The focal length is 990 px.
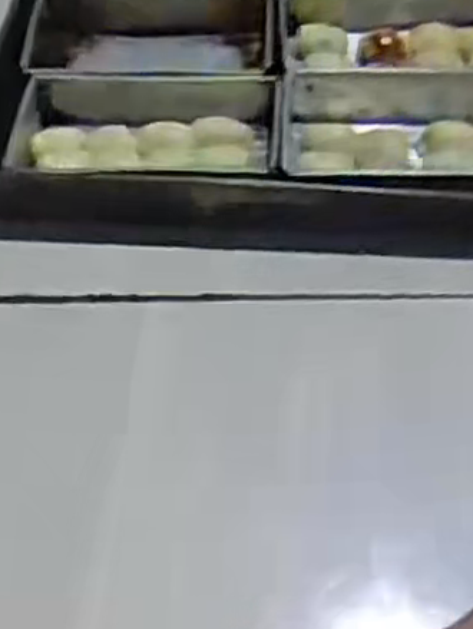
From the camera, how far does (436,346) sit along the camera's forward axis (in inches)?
31.47

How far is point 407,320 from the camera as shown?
78.5 cm

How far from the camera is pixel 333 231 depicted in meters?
0.715

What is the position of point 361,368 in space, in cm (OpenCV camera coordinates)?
(10.1, 4.4, 80.6)

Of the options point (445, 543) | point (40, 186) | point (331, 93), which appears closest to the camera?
point (40, 186)

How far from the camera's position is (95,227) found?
719mm

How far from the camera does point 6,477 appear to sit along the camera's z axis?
804 millimetres

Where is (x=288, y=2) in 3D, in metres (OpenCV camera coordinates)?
(0.043, -0.261, 0.826)

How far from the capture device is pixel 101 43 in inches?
33.04

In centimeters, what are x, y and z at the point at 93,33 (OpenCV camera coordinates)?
(-12.4, -24.3, 84.9)

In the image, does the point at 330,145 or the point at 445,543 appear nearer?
the point at 330,145

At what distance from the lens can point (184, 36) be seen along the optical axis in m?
0.834

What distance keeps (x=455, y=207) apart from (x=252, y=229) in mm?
142

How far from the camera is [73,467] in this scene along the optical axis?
2.671 feet

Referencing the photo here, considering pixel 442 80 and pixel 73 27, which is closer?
pixel 442 80

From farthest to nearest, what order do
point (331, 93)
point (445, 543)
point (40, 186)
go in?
point (445, 543)
point (331, 93)
point (40, 186)

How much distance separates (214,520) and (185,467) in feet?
0.183

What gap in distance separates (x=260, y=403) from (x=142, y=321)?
0.126m

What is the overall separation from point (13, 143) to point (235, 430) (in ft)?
0.959

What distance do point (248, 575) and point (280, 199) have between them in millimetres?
344

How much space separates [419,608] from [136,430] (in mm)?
291

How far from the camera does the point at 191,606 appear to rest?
859mm
